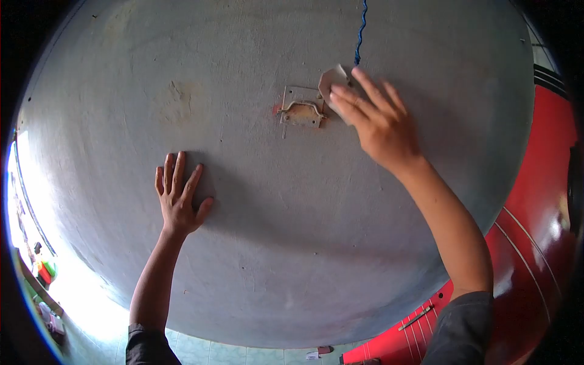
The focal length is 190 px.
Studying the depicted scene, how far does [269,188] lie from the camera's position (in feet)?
1.118

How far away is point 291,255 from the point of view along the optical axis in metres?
0.449

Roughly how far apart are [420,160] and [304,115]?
18.9 centimetres

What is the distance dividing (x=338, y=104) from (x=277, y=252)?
0.354 m

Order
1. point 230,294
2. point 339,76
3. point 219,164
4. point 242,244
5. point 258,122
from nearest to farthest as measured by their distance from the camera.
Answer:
point 339,76 < point 258,122 < point 219,164 < point 242,244 < point 230,294

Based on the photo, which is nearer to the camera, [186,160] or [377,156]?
[377,156]

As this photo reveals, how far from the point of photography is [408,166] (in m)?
0.232

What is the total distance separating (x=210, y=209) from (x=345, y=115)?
0.310 m

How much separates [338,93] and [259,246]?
360 millimetres

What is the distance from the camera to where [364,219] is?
1.313 ft

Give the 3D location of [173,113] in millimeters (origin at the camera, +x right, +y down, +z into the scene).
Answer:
(-210, -130, 252)

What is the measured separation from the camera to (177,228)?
31.8 centimetres

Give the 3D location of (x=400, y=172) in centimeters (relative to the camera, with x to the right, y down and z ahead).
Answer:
(15.3, -2.4, 24.3)

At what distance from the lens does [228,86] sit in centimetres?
24.2

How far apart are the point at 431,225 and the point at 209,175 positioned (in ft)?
1.268

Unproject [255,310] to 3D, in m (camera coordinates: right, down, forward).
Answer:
(-0.161, 0.489, 0.629)

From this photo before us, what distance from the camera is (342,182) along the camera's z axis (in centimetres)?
34.6

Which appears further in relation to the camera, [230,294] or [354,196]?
[230,294]

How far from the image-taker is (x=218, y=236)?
1.315 feet

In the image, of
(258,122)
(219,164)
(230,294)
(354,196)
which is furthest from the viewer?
(230,294)

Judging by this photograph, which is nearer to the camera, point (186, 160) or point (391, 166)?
point (391, 166)

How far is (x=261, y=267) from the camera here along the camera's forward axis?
18.41 inches

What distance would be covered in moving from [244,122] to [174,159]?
5.97 inches
